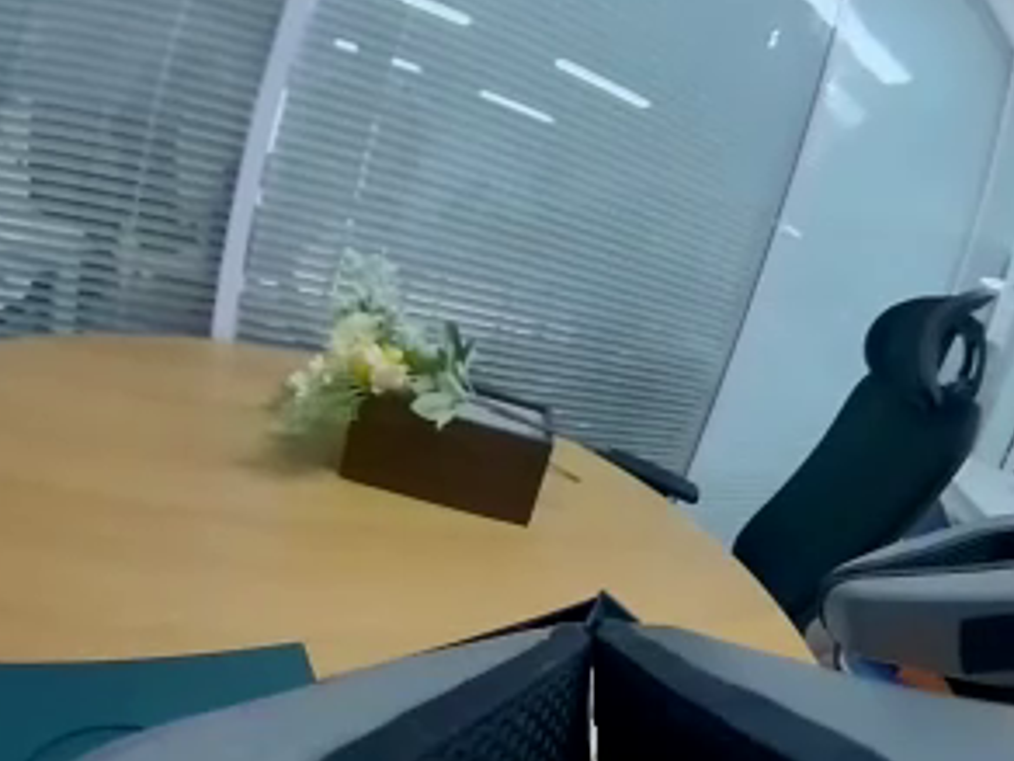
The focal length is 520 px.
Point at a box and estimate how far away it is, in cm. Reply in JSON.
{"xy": [480, 460], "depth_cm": 50.2}
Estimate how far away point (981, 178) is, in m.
1.636
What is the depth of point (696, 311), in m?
1.184
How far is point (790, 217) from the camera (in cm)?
122.0
